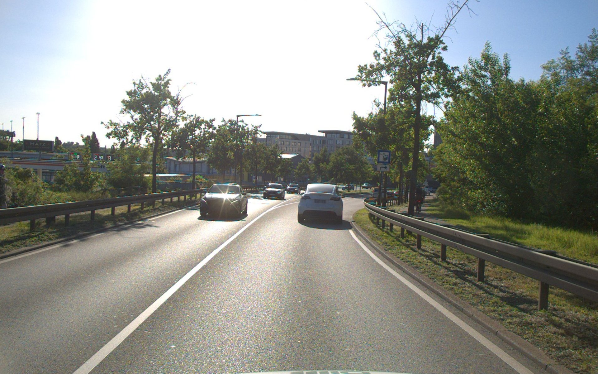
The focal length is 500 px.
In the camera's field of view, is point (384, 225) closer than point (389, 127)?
Yes

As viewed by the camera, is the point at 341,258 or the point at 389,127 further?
the point at 389,127

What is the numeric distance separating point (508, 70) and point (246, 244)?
17.3 m

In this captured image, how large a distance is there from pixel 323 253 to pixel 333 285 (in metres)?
3.39

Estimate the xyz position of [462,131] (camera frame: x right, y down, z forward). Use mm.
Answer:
(8142, -2552, 25887)

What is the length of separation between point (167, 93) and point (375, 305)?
23.0m

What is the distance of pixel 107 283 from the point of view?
300 inches

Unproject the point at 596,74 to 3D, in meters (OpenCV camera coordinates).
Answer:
(26.02, -9.29, 44.73)

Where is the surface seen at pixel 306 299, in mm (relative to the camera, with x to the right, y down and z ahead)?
(32, 1508, 6892)

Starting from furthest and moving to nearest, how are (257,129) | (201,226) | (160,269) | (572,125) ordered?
(257,129) → (572,125) → (201,226) → (160,269)

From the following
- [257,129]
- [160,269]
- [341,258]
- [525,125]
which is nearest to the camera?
[160,269]

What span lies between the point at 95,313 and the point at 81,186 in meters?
24.3

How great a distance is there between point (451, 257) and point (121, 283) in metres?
6.73

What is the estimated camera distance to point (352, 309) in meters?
6.32

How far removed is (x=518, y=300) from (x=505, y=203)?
17251 millimetres

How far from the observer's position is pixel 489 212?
79.8 ft

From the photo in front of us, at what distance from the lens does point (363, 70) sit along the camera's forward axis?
14.2 meters

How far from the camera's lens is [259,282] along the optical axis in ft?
26.2

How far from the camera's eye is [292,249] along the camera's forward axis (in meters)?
12.1

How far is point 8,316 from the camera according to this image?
5.60 m

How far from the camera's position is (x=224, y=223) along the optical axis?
19.2 m

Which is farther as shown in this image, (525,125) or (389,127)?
(389,127)

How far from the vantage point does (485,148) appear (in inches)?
950
